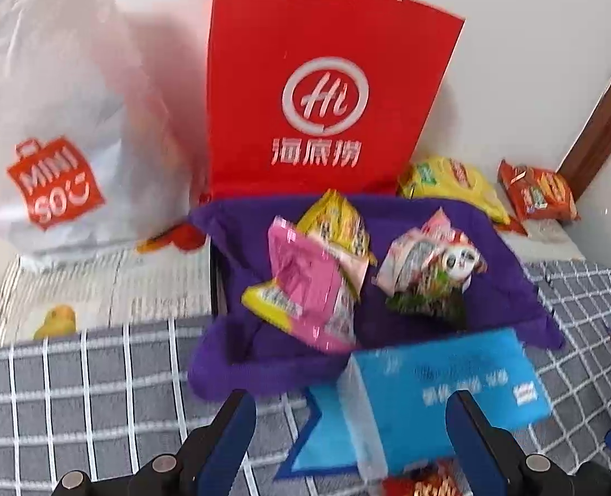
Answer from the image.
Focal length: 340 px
The z-distance from the camera to the surface at (x=467, y=265) is 33 centimetres.
Measured point to point, the surface at (x=169, y=279) and the surface at (x=141, y=149) are 13 centimetres apart.
As far as I can tell, the surface at (x=169, y=279) is 33 centimetres from the camera.
